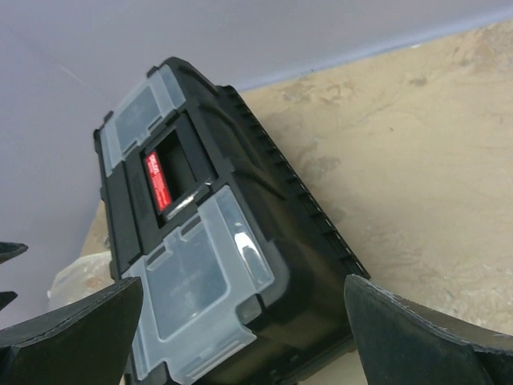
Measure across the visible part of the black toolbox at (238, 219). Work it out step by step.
Real span ≈ 22.6 cm
Opposite edges: (109, 236), (321, 209)
Span in the image = sqrt((321 - 109)^2 + (236 - 209)^2) = 214 px
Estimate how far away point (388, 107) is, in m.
0.49
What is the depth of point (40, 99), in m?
0.77
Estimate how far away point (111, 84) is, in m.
0.82
